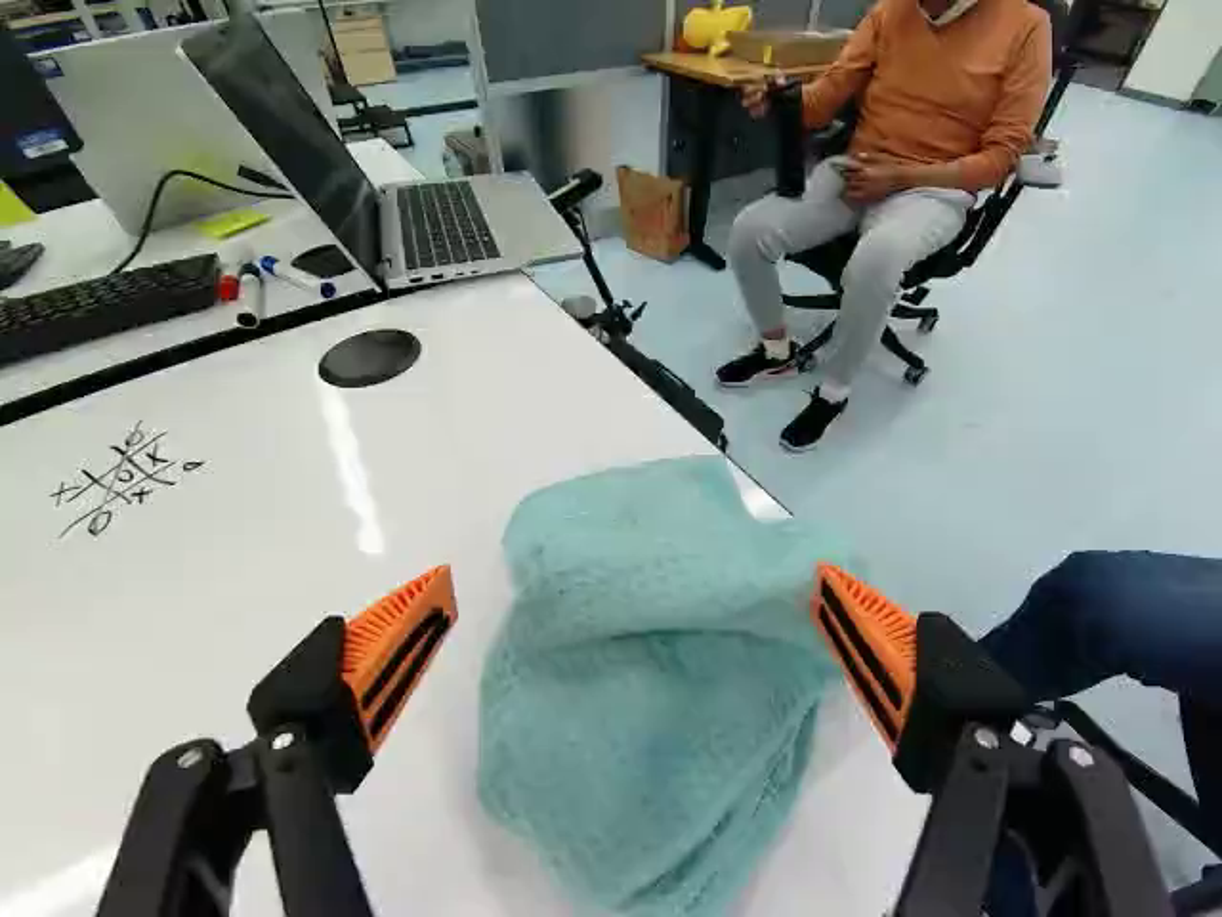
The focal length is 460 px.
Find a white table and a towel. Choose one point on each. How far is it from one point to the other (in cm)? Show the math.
White table: pixel (174, 650), depth: about 24.1 cm
Towel: pixel (642, 707), depth: about 17.9 cm
Gap in the image plane: about 25.1 cm
Depth gap = 24.1 - 17.9 = 6.2 cm
Total distance = sqrt(gap in the image plane^2 + depth gap^2) = sqrt(25.1^2 + 6.2^2) = 25.9 cm
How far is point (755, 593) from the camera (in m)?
0.181
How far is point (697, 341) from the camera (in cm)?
178.8
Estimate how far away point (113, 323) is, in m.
0.434
